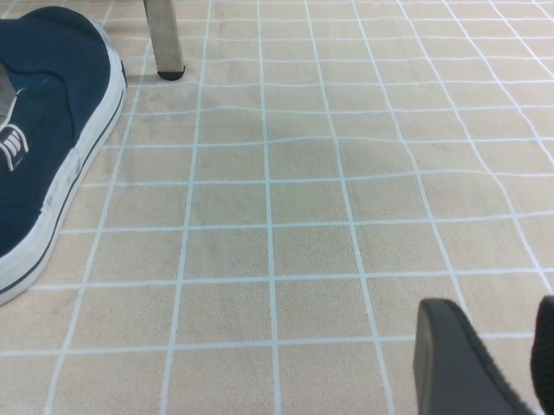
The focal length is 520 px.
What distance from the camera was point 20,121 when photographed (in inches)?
11.29

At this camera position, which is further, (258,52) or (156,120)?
(258,52)

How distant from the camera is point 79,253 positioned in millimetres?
313

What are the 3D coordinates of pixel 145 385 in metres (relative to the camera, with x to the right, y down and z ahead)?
(-0.062, 0.084, 0.247)

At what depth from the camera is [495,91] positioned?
1.423 ft

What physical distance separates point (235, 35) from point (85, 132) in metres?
0.232

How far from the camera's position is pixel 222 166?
37.0 centimetres

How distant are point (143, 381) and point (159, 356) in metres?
0.014

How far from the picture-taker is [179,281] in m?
0.294

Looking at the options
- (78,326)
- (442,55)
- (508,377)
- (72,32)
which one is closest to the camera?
(508,377)

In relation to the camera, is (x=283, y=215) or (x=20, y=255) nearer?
(x=20, y=255)

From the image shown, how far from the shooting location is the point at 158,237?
32.0cm

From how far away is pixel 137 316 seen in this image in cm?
27.7

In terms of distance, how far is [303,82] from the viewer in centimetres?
45.2

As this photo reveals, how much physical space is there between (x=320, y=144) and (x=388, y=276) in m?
0.130

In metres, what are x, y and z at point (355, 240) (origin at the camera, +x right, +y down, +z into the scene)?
(0.047, 0.020, 0.312)

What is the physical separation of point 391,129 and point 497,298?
162mm

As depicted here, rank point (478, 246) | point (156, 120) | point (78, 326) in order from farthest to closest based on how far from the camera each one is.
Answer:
point (156, 120) > point (478, 246) > point (78, 326)

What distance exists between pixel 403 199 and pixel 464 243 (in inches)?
1.93

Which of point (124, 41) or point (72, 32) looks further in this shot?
point (124, 41)

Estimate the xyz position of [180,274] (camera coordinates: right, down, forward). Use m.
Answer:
(-0.054, 0.038, 0.297)

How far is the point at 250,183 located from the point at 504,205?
6.50 inches

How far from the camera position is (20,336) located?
271 mm
